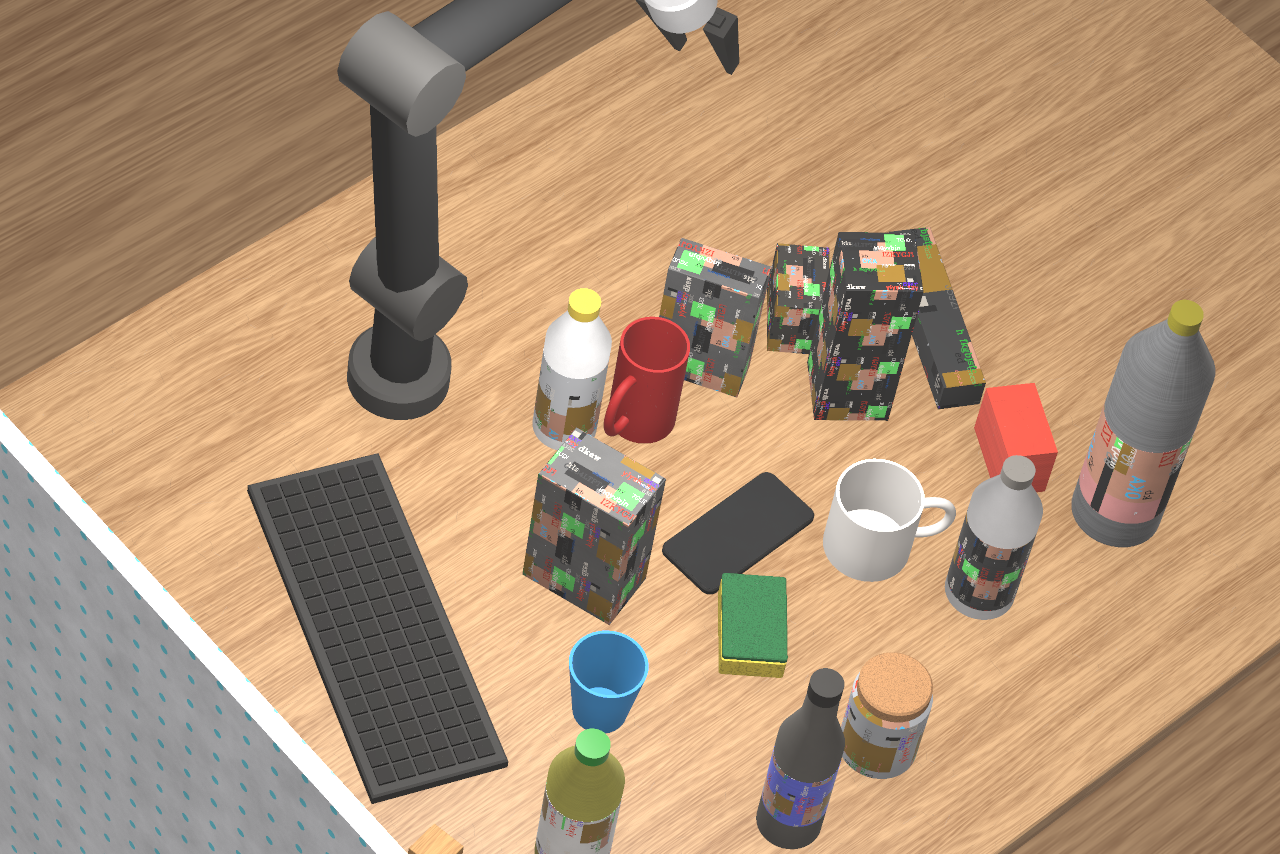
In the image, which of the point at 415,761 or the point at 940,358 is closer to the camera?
the point at 415,761

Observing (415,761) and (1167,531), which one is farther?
(1167,531)

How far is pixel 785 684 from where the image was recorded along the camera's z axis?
12.145ft

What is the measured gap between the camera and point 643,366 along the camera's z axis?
12.643 feet

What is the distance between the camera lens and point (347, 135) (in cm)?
483.5

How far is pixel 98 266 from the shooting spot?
4.67 metres

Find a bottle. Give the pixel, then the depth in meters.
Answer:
(995, 542), 3.670 meters

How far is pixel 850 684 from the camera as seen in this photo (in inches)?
146.06

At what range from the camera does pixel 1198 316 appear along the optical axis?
361.5 centimetres

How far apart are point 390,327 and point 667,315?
272 mm

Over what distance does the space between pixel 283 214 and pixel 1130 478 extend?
136.9cm

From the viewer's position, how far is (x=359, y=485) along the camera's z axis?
12.336ft

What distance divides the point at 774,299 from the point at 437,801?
640 mm

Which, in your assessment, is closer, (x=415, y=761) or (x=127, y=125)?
(x=415, y=761)

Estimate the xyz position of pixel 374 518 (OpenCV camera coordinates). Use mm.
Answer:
(-248, 86, 3740)

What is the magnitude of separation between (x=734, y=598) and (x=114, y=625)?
1.941 ft

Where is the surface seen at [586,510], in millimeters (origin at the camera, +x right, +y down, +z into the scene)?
(-48, 75, 3608)

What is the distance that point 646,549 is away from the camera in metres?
3.70
